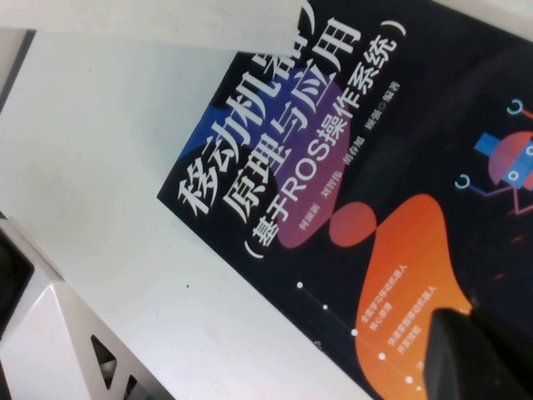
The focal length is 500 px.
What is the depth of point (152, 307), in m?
0.41
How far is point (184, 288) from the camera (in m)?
0.39
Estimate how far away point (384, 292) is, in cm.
23.9
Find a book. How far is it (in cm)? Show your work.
Location: (354, 171)
Endpoints: (278, 309), (527, 41)
Apparent size = √((527 - 278)² + (309 - 41)²) = 366 px
True size ≈ 17.2 cm
Distance from the camera = focal length · true size / apparent size = 500 · 17.2 / 366 = 23.5 cm
